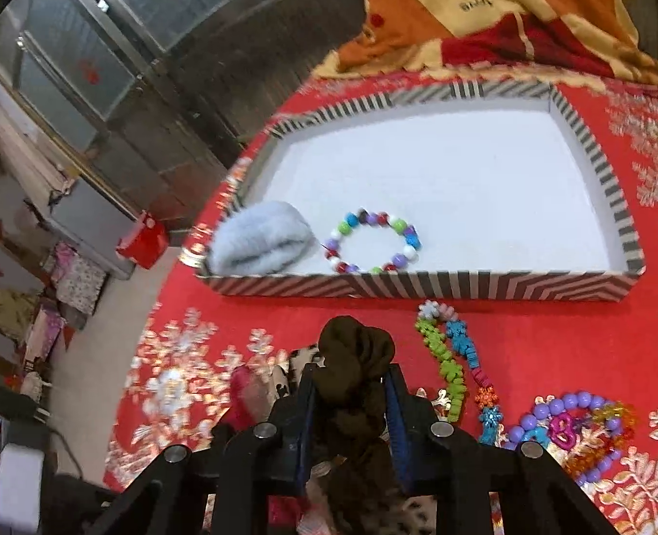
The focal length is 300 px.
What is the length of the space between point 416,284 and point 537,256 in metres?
0.087

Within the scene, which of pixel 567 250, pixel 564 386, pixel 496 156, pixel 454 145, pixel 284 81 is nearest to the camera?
pixel 564 386

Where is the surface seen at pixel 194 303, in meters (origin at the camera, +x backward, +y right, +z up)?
(-0.287, -0.141, -0.035)

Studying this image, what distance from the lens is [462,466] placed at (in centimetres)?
5.5

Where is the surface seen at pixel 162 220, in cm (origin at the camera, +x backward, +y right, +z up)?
(-217.2, -137.4, 41.7)

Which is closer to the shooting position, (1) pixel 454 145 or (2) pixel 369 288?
(2) pixel 369 288

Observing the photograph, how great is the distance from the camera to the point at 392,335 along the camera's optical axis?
18.0 centimetres

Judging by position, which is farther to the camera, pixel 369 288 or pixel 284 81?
pixel 284 81

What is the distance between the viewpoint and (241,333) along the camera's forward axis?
0.777ft

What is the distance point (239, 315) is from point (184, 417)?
107 millimetres

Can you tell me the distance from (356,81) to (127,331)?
2314 millimetres

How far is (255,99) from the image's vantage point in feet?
2.975

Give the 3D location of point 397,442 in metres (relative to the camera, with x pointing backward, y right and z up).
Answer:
(-0.075, 0.020, -0.051)

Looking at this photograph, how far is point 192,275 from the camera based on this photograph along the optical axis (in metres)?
0.309

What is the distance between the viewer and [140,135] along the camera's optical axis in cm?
119.4

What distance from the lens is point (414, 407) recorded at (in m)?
0.084

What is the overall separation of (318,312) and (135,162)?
187.5 centimetres

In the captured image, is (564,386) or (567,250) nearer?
(564,386)

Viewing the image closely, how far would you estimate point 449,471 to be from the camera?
5.6cm

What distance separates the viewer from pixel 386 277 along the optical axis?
0.538 ft

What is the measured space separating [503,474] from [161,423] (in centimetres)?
28.6

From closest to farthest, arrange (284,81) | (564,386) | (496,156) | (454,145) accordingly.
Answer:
1. (564,386)
2. (496,156)
3. (454,145)
4. (284,81)

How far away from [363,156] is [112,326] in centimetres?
267.1
